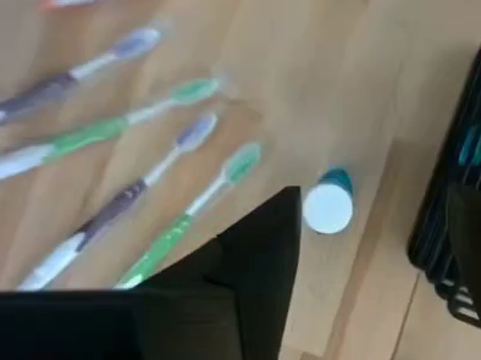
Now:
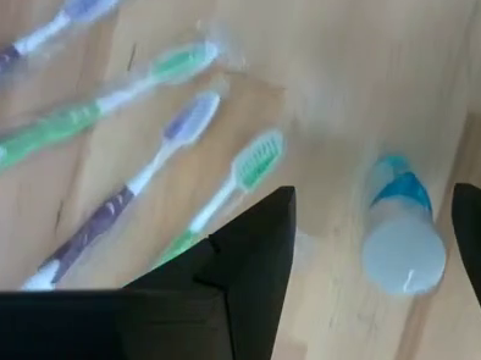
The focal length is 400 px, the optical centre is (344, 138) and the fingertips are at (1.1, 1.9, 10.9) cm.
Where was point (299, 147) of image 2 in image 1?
[273, 155]
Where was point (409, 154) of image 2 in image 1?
[351, 164]
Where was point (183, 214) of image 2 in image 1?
[183, 201]
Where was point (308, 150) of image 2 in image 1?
[279, 158]
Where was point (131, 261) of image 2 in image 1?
[138, 236]
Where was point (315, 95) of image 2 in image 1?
[287, 120]
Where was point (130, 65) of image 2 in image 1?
[154, 90]
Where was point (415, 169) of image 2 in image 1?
[353, 175]
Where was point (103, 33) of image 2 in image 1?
[136, 67]
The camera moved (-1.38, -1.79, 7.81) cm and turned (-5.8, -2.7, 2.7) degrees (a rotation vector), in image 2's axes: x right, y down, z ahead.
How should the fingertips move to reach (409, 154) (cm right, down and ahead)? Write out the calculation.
Match in image 1: (351, 164)
Lens distortion: small
Without the rotation = (351, 164) rotated by (5.8, 2.7, -2.7) degrees = (370, 123)
Parallax in x = 370 − 409 = -39 px
Pixels from centre = 370 − 344 = 26 px
Depth = (focal length × move right − pixels from centre × move ahead) / parallax = (400 × (-1.38) − 26 × 7.81) / (-39) = (-552 − 203.06) / (-39) = -755.06 / (-39) = 19.4 cm
Right of the camera = (x − centre x) × depth / focal length = (409 − 344) × 19.4 / 400 = 3.2 cm
Down from the camera = (y − centre y) × depth / focal length = (154 − 138) × 19.4 / 400 = 0.8 cm
Offset = (right, down, depth) − fingertips = (3.2, 0.8, 19.4) − (1.1, 1.9, 10.9) = (2.1, -1.1, 8.5) cm
Would closing now pinch that exact spot? no
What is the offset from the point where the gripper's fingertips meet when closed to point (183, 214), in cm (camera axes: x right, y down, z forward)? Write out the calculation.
Match in image 1: (183, 201)
Lens distortion: small
Without the rotation = (183, 201) rotated by (5.8, 2.7, -2.7) degrees = (208, 166)
Parallax in y = 166 − 214 = -48 px
Pixels from centre = 166 − 138 = 28 px
Depth = (focal length × move down − pixels from centre × move ahead) / parallax = (400 × (-1.79) − 28 × 7.81) / (-48) = (-716 − 218.68) / (-48) = -934.68 / (-48) = 19.5 cm
Right of the camera = (x − centre x) × depth / focal length = (183 − 344) × 19.5 / 400 = -7.8 cm
Down from the camera = (y − centre y) × depth / focal length = (214 − 138) × 19.5 / 400 = 3.7 cm
Offset = (right, down, depth) − fingertips = (-7.8, 3.7, 19.5) − (1.1, 1.9, 10.9) = (-8.9, 1.8, 8.6) cm
Would closing now pinch that exact spot? no
